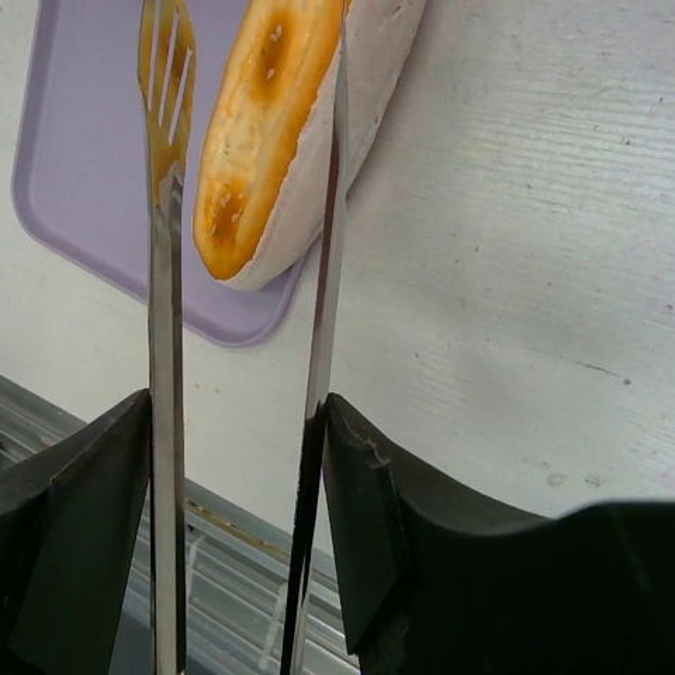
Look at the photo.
is the tray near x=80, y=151 more right than the gripper fingers -> No.
Depth estimate for the tray, please. -> Maybe 0.355 m.
